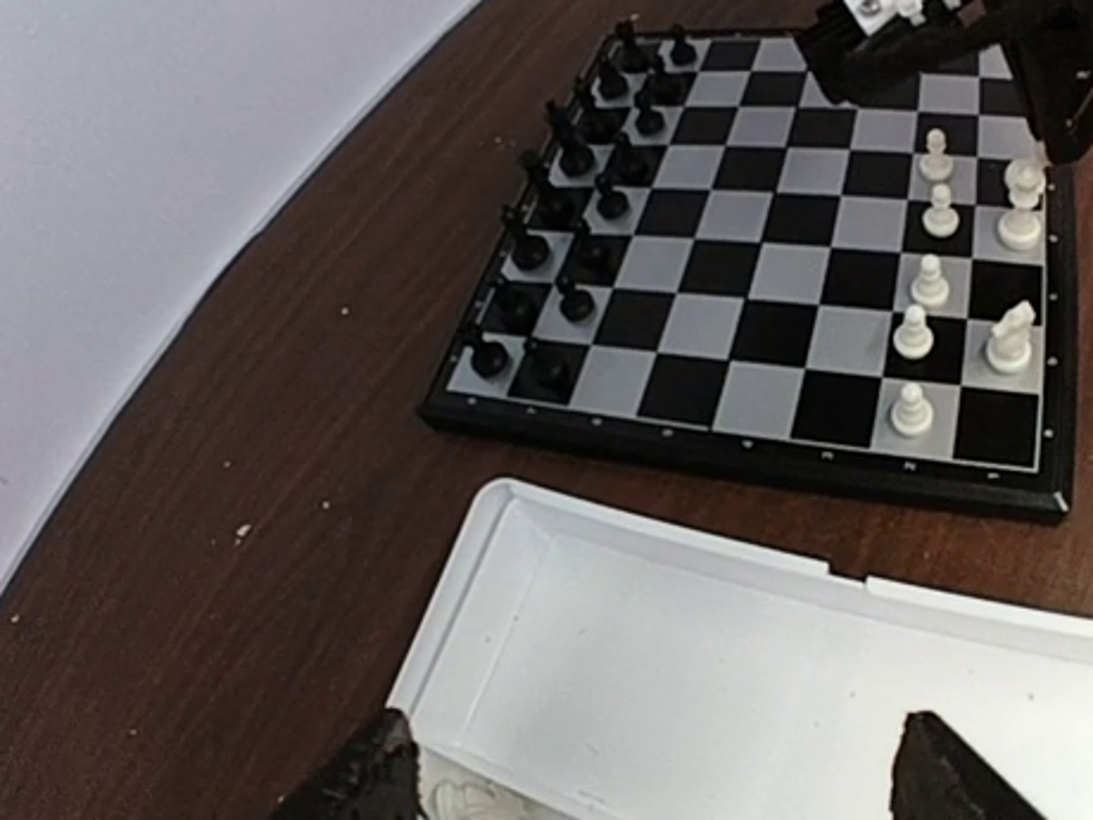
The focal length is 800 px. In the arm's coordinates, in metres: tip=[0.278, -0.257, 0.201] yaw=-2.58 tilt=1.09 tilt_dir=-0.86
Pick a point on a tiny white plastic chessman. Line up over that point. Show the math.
Tiny white plastic chessman: pixel (942, 222)
Spot straight below the gripper: (807, 814)
Error right in the picture ~ 0.085 m
Error up in the picture ~ 0.230 m
Picture right, in the arm's axes = (cos(yaw), sin(yaw)) = (cos(-2.58), sin(-2.58)) = (-0.846, -0.533)
Picture up, in the arm's axes = (-sin(yaw), cos(yaw)) = (0.533, -0.846)
Move = error right * picture right + error up * picture up = 0.085 * (-0.846, -0.533) + 0.230 * (0.533, -0.846) = (0.051, -0.240) m
Target = tip + move = (0.278, -0.257) + (0.051, -0.240) = (0.329, -0.497) m
Length of the move = sqrt(0.051**2 + (-0.240)**2) = 0.245 m
Lined up before the move (within 0.02 m)? 0.245 >= 0.02, so no
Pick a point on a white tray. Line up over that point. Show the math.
White tray: pixel (699, 697)
Spot straight below the gripper: (807, 814)
Error right in the picture ~ -0.036 m
Error up in the picture ~ 0.045 m
Picture right, in the arm's axes = (cos(yaw), sin(yaw)) = (cos(-2.58), sin(-2.58)) = (-0.846, -0.533)
Picture up, in the arm's axes = (-sin(yaw), cos(yaw)) = (0.533, -0.846)
Move = error right * picture right + error up * picture up = -0.036 * (-0.846, -0.533) + 0.045 * (0.533, -0.846) = (0.054, -0.019) m
Target = tip + move = (0.278, -0.257) + (0.054, -0.019) = (0.332, -0.276) m
Length of the move = sqrt(0.054**2 + (-0.019)**2) = 0.057 m
Lined up before the move (within 0.02 m)? 0.057 >= 0.02, so no
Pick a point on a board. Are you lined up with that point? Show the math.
Board: pixel (735, 355)
Spot straight below the gripper: (807, 814)
Error right in the picture ~ -0.013 m
Error up in the picture ~ 0.182 m
Picture right, in the arm's axes = (cos(yaw), sin(yaw)) = (cos(-2.58), sin(-2.58)) = (-0.846, -0.533)
Picture up, in the arm's axes = (-sin(yaw), cos(yaw)) = (0.533, -0.846)
Move = error right * picture right + error up * picture up = -0.013 * (-0.846, -0.533) + 0.182 * (0.533, -0.846) = (0.108, -0.147) m
Target = tip + move = (0.278, -0.257) + (0.108, -0.147) = (0.386, -0.404) m
Length of the move = sqrt(0.108**2 + (-0.147)**2) = 0.182 m
Lined up (within 0.02 m)? 0.182 >= 0.02, so no
